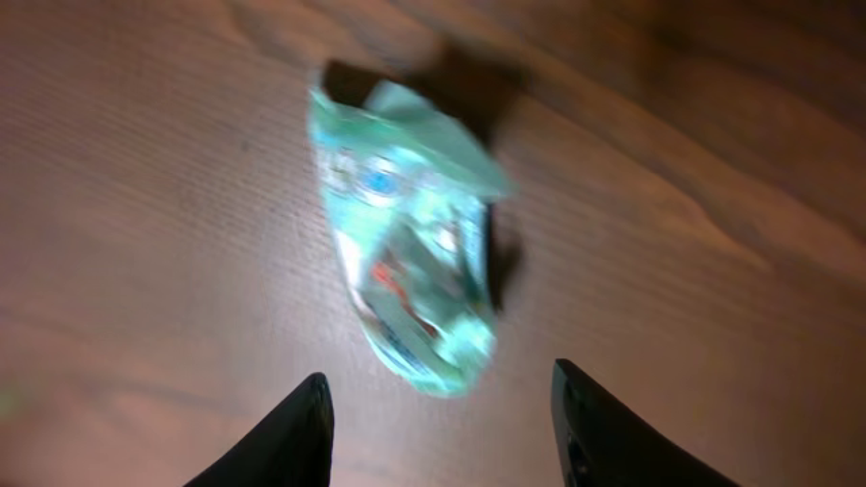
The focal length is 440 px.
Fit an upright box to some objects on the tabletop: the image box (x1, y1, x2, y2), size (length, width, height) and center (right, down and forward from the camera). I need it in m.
green plastic wrapper: [309, 81, 511, 396]; [0.109, 0.054, 0.041]; [0.000, -0.004, 0.151] m

